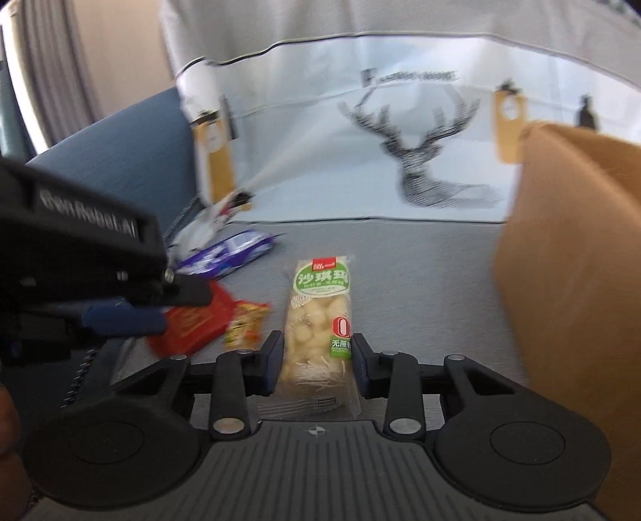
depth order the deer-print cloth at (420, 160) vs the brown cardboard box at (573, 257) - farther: The deer-print cloth.
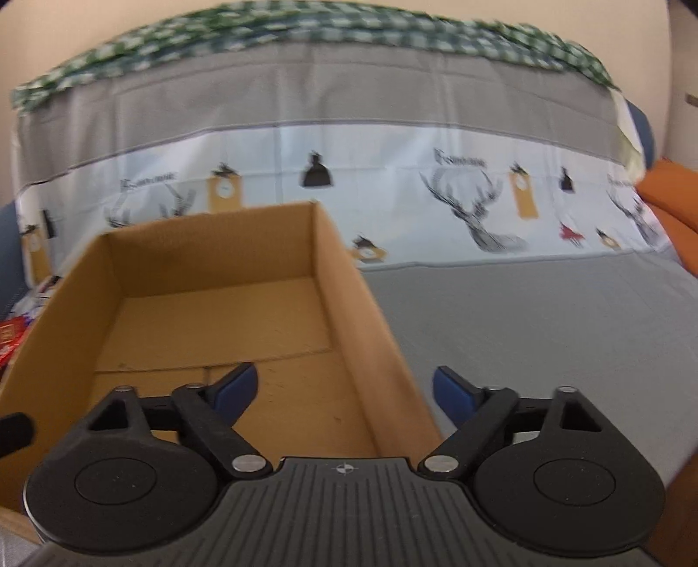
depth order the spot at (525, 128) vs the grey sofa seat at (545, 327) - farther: The spot at (525, 128).
